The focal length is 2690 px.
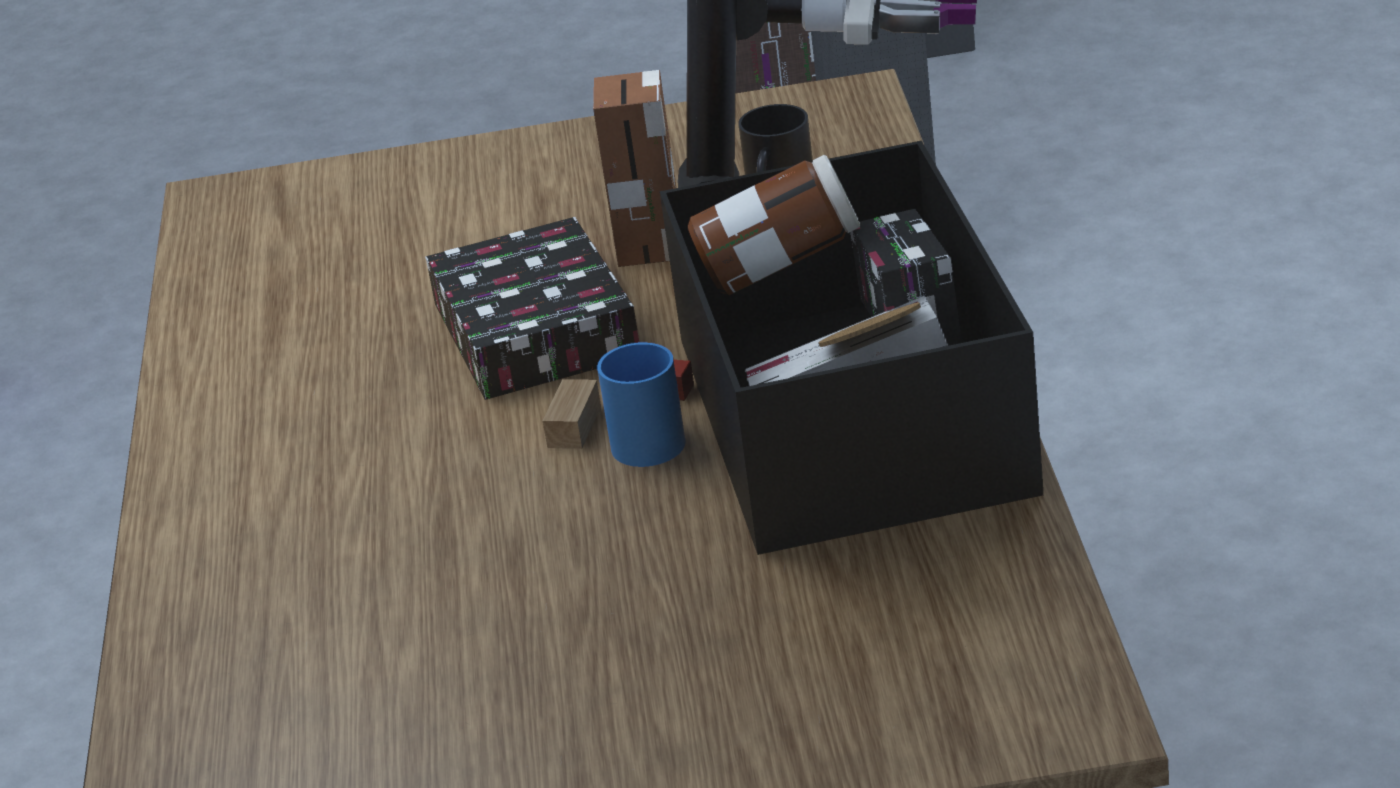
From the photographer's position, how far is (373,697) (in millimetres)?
2248

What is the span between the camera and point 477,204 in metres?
2.971

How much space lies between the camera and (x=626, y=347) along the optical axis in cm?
249.9

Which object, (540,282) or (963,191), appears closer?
(540,282)

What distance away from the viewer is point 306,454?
2580 millimetres

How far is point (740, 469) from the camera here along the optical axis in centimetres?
235.0

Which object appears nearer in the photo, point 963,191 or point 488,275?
point 488,275

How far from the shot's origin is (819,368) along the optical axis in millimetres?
2364

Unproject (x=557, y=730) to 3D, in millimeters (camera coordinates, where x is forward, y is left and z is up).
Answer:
(2182, 116, -273)

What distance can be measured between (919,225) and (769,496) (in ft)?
1.099

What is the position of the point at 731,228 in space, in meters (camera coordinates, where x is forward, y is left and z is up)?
(2.478, -0.029, 0.153)

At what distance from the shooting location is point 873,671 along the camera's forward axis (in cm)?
219.7

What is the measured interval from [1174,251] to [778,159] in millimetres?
1600

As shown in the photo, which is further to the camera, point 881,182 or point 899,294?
point 881,182

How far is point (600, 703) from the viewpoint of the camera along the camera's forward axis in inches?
86.78

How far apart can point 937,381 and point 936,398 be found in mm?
17

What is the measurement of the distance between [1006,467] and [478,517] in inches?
19.06
